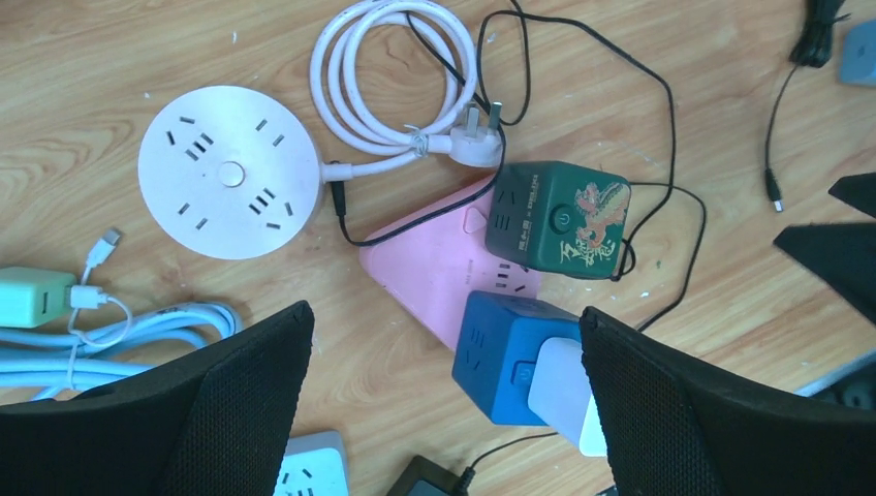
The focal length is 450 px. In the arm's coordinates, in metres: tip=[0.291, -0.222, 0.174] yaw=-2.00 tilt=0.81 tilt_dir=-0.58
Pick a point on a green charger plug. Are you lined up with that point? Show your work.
Green charger plug: pixel (561, 202)
Spot straight below the gripper: (415, 269)
Gap right in the image ≈ 0.068 m
Gap up in the image ≈ 0.039 m
Image right, in the arm's axes = (cos(yaw), sin(yaw)) = (cos(-2.00), sin(-2.00)) = (-0.416, -0.909)
Image up, in the arm's axes = (-sin(yaw), cos(yaw)) = (0.909, -0.416)
Move = gap right × image right + gap up × image up = 0.068 × (-0.416, -0.909) + 0.039 × (0.909, -0.416) = (0.007, -0.078) m
New position = tip + move = (0.291, -0.222) + (0.007, -0.078) = (0.298, -0.300) m
Distance to move = √(0.007² + (-0.078)²) = 0.078 m
Lined up (within 0.02 m)? 0.078 ≥ 0.02, so no
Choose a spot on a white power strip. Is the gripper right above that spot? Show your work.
White power strip: pixel (311, 475)
Spot straight below the gripper: (415, 269)
Gap right in the image ≈ -0.064 m
Gap up in the image ≈ -0.138 m
Image right, in the arm's axes = (cos(yaw), sin(yaw)) = (cos(-2.00), sin(-2.00)) = (-0.416, -0.909)
Image up, in the arm's axes = (-sin(yaw), cos(yaw)) = (0.909, -0.416)
Move = gap right × image right + gap up × image up = -0.064 × (-0.416, -0.909) + (-0.138) × (0.909, -0.416) = (-0.099, 0.116) m
New position = tip + move = (0.291, -0.222) + (-0.099, 0.116) = (0.192, -0.106) m
Distance to move = √((-0.099)² + 0.116²) = 0.153 m
Lined up (within 0.02 m)? 0.153 ≥ 0.02, so no
